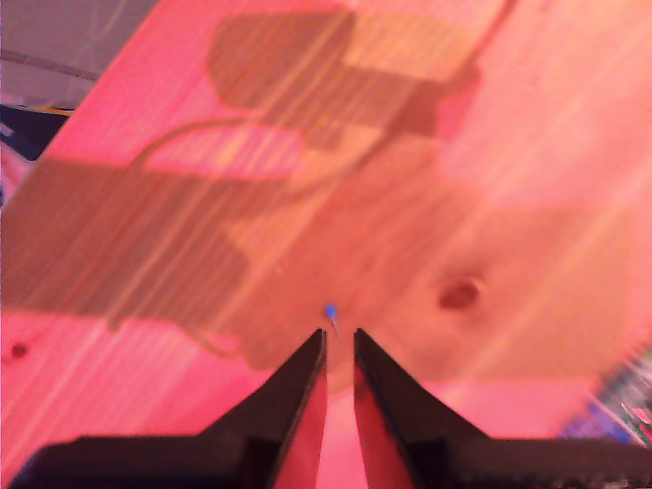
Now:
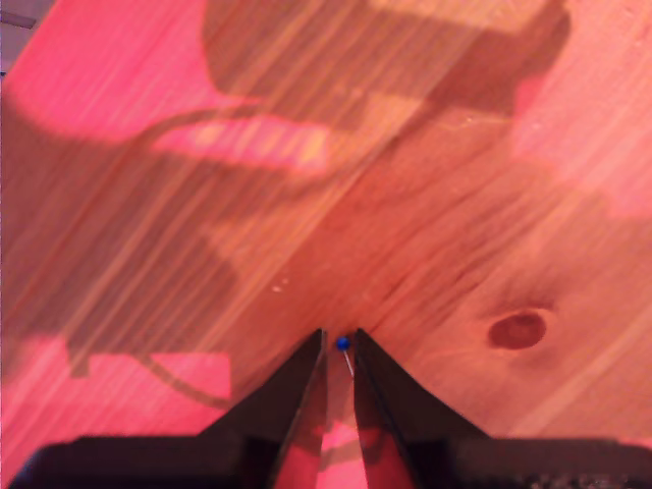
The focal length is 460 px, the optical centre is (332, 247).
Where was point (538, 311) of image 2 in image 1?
[471, 279]
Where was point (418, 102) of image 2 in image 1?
[379, 130]
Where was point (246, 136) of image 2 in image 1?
[255, 155]
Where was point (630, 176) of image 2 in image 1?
[530, 180]
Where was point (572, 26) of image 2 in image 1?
[483, 77]
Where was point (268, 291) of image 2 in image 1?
[273, 273]
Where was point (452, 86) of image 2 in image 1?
[403, 118]
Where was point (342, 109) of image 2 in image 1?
[326, 136]
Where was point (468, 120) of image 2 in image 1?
[415, 142]
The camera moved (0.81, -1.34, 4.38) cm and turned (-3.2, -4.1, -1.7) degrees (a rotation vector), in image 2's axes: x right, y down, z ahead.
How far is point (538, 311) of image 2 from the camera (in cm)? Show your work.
Same point in image 1: (471, 279)
Lens distortion: small
With the camera's turn undone = (471, 279) rotated by (3.2, 4.1, 1.7) degrees = (507, 258)
Shift in y = 258 − 311 = -53 px
Pixels from centre = 258 − 247 = 11 px
Depth = (focal length × move down − pixels from centre × move ahead) ÷ shift = (460 × (-1.34) − 11 × 4.38) ÷ (-53) = (-616.4 − 48.18) ÷ (-53) = -664.58 ÷ (-53) = 12.5 cm
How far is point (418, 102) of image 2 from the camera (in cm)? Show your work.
Same point in image 1: (379, 130)
Lens distortion: small
With the camera's turn undone = (379, 130) rotated by (3.2, 4.1, 1.7) degrees = (418, 103)
Shift in y = 103 − 102 = 1 px, too small to triangulate
Depth by eye ≈ 12.1 cm
